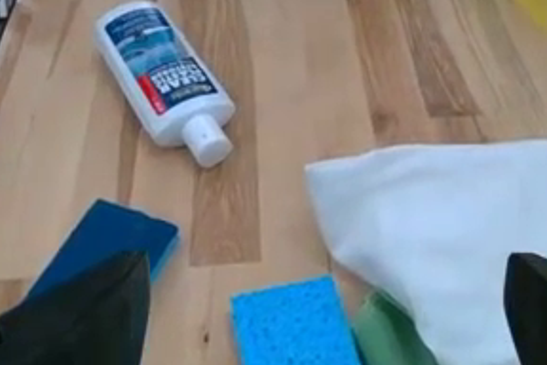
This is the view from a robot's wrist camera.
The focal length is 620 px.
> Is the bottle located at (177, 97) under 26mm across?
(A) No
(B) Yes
(A) No
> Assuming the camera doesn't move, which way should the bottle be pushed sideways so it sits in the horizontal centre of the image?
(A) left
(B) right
(B) right
